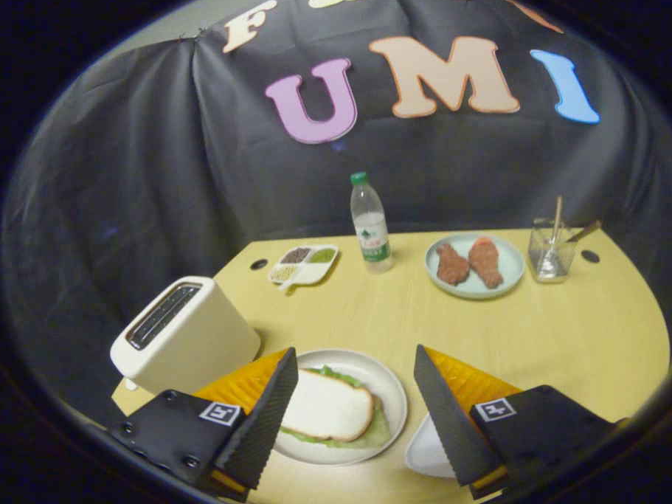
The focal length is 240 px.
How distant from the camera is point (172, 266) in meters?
0.75

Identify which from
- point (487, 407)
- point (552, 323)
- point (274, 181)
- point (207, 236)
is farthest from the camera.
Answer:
point (207, 236)

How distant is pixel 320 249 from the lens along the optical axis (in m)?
0.63

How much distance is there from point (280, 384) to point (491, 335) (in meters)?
0.34

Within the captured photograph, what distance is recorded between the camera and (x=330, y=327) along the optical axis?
404mm

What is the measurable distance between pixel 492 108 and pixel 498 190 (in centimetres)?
26.4

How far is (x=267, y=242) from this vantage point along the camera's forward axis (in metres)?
0.81

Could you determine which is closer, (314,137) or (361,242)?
(361,242)

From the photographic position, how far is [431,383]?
0.10m

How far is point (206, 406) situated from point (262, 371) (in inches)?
1.81

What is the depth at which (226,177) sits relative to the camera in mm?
805

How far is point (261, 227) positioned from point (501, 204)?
0.83 meters

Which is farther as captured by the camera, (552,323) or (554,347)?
(552,323)

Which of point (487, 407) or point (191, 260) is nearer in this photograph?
point (487, 407)

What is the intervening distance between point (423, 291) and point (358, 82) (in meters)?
0.61

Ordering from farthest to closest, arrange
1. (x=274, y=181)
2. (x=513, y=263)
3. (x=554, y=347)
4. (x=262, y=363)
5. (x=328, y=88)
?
(x=274, y=181), (x=328, y=88), (x=513, y=263), (x=554, y=347), (x=262, y=363)

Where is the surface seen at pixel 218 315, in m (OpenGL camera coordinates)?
(-0.167, -0.099, -0.301)

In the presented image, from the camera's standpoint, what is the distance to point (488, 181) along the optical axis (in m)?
0.52

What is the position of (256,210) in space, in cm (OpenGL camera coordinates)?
(-30.2, 17.8, -86.8)

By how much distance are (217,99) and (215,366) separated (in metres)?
0.94

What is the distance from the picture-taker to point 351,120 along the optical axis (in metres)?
0.57

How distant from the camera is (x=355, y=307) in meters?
0.43

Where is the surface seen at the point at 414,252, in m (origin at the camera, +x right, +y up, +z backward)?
(0.181, -0.001, -0.542)
